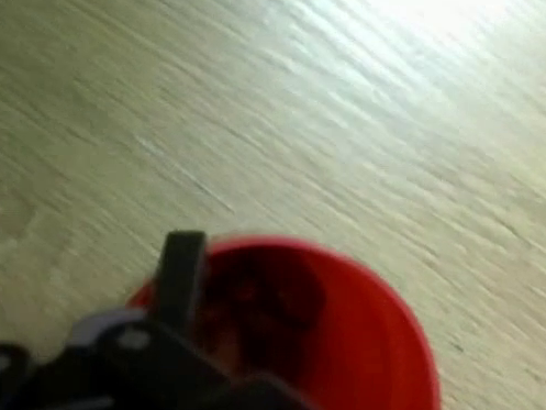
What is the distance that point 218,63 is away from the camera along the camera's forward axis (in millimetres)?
269

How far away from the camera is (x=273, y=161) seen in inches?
10.73

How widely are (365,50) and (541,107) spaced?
0.213 feet

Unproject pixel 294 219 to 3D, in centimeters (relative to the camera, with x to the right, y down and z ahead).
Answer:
(0.7, 0.5, 27.4)

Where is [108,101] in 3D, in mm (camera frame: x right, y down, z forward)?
(-55, -34, 266)

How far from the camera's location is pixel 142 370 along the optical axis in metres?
0.108

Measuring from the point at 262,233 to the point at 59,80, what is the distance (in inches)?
3.32

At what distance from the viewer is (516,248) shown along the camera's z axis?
0.283 meters

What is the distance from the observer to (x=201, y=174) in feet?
0.887

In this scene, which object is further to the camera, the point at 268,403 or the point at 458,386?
the point at 458,386

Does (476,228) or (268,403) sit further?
(476,228)

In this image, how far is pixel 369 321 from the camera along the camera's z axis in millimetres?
274

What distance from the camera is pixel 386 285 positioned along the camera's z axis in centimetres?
27.7

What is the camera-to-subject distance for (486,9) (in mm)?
278

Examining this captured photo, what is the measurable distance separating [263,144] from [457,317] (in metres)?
0.090

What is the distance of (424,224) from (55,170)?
0.126 meters

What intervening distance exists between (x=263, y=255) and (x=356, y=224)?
3.4 cm

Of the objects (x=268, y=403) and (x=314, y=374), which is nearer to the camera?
(x=268, y=403)

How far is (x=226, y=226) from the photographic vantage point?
0.272m

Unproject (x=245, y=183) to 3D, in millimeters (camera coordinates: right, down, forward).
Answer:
(-9, -7, 272)

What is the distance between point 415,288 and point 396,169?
4.2 cm
